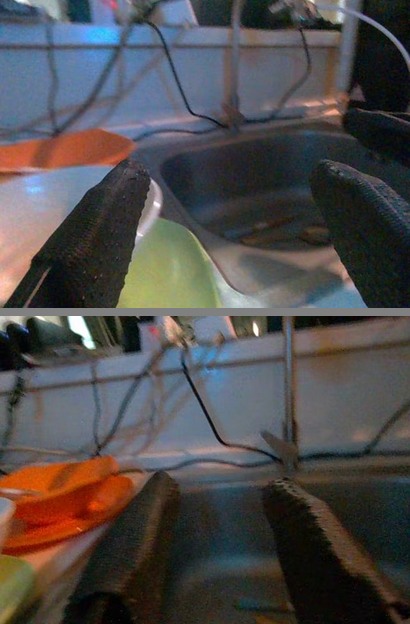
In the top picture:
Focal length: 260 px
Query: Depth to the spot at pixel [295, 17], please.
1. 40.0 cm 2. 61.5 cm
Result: 1. 40.0 cm
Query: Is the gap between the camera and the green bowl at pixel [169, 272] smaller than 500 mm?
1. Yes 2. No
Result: 1. Yes
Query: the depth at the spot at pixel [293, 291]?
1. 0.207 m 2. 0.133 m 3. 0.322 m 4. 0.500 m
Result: 1. 0.207 m
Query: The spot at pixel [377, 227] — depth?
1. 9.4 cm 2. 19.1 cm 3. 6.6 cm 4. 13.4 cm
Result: 3. 6.6 cm
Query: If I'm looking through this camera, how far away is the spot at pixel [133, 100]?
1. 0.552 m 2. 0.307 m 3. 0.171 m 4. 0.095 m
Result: 1. 0.552 m
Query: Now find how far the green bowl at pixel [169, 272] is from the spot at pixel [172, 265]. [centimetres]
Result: 0.7 cm.
